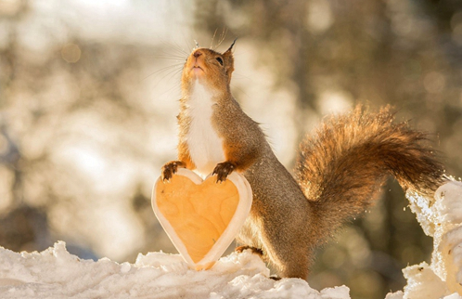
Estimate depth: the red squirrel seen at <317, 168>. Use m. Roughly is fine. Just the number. 0.67
